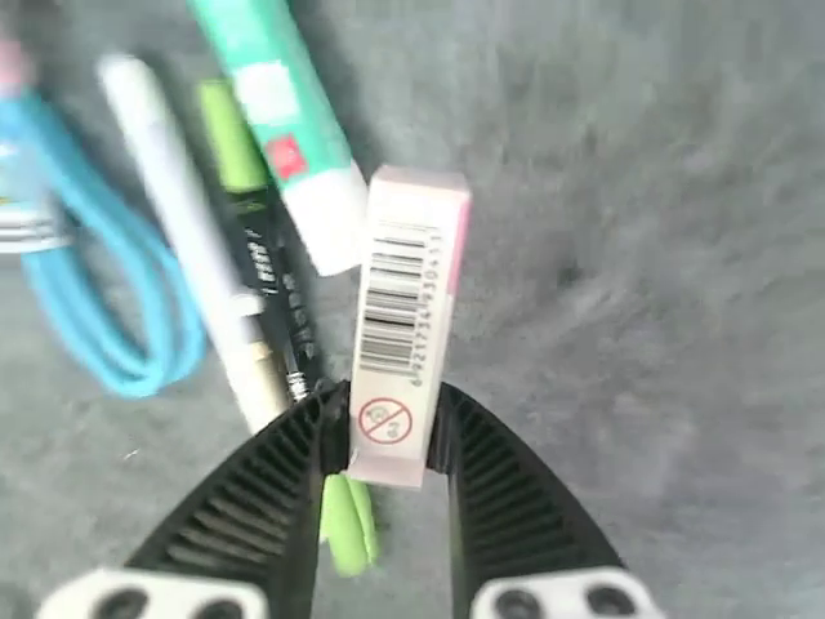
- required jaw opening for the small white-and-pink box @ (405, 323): 1.7 centimetres
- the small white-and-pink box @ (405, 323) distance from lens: 10.5 centimetres
